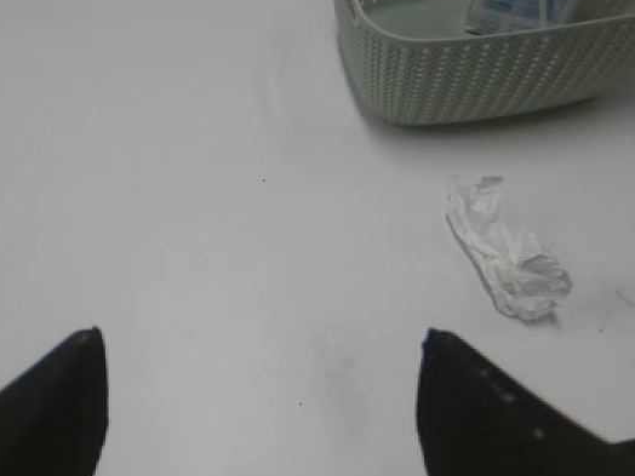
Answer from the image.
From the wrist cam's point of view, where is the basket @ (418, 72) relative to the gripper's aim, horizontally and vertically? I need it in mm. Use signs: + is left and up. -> [-94, +25]
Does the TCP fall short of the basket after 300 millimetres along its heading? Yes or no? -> no
